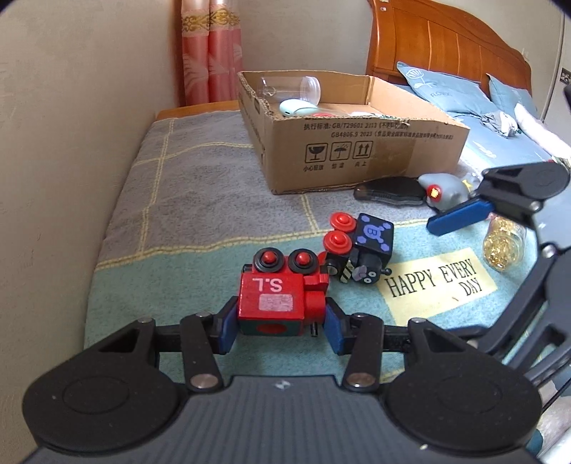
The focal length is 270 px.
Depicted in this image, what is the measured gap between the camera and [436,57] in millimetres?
1092

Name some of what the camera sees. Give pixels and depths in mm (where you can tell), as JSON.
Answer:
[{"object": "flat black plastic case", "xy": [389, 191], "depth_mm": 244}, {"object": "grey-and-teal checked blanket", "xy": [200, 200], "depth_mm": 240}, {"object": "open brown cardboard box", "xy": [357, 150], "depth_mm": 233}, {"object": "grey toy shark", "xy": [446, 192], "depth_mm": 212}, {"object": "clear plastic cup", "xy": [307, 89]}]

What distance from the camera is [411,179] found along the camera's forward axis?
0.874 ft

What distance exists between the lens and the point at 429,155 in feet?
0.858

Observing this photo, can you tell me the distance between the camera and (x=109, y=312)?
0.521 feet

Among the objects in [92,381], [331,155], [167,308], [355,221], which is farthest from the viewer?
[331,155]

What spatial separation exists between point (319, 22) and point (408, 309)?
1.486 m

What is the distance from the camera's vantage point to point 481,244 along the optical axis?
220 mm

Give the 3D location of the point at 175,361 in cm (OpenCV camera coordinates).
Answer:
(-6.5, 7.5, 14.1)

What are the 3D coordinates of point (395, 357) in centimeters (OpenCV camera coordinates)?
(7.2, 7.5, 14.7)

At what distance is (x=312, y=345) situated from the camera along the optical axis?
15.3cm

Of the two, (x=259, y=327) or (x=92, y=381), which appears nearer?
(x=92, y=381)

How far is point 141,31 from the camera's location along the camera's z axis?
284 millimetres

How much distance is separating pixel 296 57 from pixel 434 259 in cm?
139.8

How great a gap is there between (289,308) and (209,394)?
0.283 feet

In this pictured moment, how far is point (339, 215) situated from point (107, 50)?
30.3cm

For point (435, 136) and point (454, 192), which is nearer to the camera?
point (454, 192)

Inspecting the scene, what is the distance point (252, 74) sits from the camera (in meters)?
0.365
